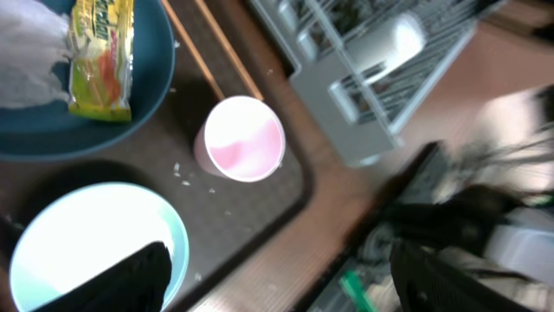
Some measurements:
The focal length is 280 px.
- the green cup at x=86, y=234 lateral position vs fingertips (centimeters): left: 17
